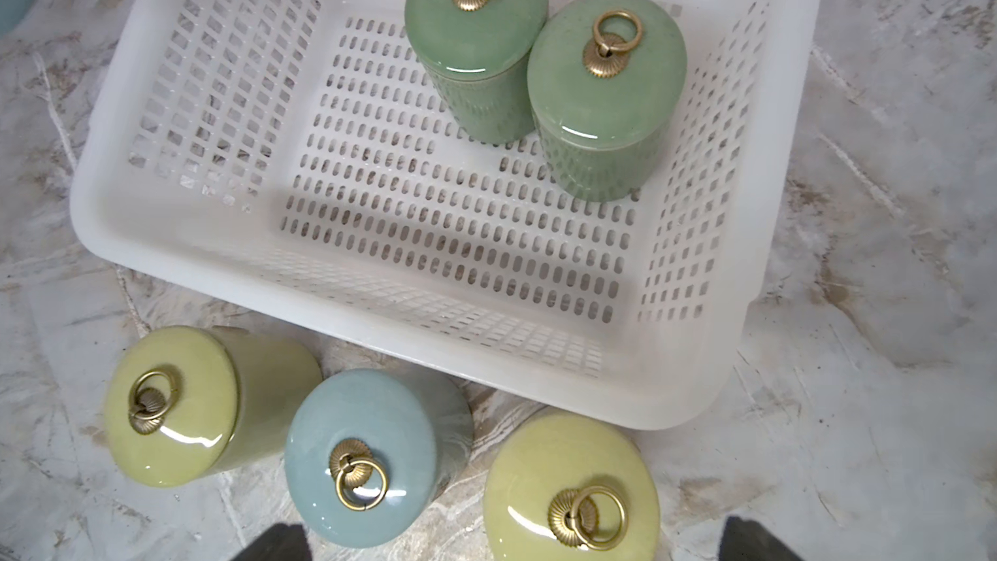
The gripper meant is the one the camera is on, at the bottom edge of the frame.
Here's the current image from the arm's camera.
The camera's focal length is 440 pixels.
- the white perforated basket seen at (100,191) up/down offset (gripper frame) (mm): up: 29
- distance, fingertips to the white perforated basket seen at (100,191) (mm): 284
